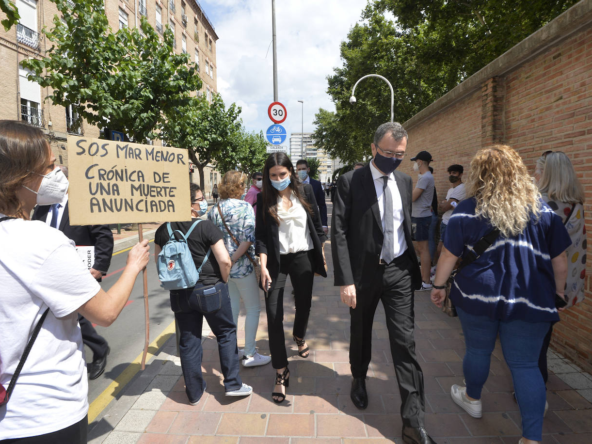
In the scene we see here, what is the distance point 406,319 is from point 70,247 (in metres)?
2.21

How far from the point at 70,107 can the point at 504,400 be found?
2387 centimetres

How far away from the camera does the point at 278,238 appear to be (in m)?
3.10

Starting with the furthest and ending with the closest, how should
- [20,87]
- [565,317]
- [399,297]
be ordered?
1. [20,87]
2. [565,317]
3. [399,297]

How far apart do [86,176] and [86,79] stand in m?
9.31

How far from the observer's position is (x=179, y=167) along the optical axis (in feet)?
8.67

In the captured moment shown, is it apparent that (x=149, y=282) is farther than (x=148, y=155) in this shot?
Yes

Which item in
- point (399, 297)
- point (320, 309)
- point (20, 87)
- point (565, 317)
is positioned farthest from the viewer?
point (20, 87)

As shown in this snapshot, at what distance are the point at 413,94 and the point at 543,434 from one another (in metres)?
21.4

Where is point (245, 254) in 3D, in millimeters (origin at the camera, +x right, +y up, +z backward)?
(-482, -312, -3453)

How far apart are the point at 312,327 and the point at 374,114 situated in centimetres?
2218

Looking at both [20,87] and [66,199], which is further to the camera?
[20,87]

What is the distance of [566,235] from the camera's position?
2.27 meters

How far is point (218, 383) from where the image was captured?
3363mm

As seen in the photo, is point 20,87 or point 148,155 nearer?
point 148,155

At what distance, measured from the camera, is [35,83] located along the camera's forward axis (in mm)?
17529

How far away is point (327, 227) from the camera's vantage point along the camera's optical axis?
6150 mm

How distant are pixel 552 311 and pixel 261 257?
6.69ft

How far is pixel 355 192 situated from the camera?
2.79 metres

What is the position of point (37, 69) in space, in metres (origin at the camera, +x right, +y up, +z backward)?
(-6.61, 3.91, -9.17)

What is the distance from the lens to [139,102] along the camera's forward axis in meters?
10.3

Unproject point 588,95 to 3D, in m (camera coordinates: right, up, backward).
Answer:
(2.93, 1.27, -3.73)

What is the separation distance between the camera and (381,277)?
8.92 feet
